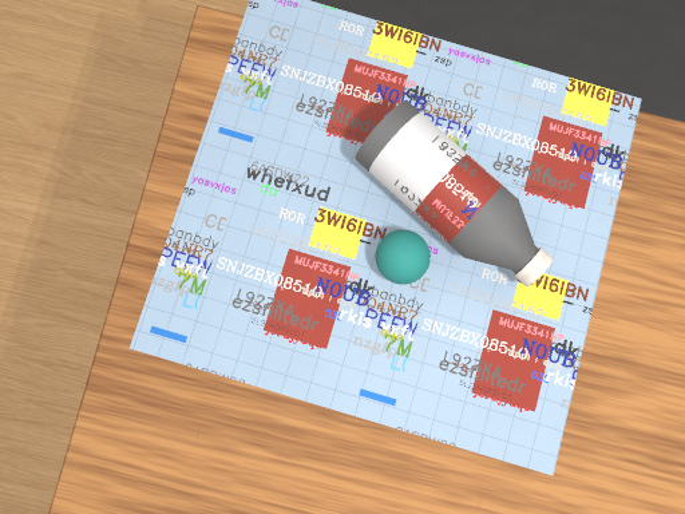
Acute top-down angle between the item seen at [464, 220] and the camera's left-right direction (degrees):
43
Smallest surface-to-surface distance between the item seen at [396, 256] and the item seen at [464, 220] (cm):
1.0
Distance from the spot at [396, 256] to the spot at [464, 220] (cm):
5.7
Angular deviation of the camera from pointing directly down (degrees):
10
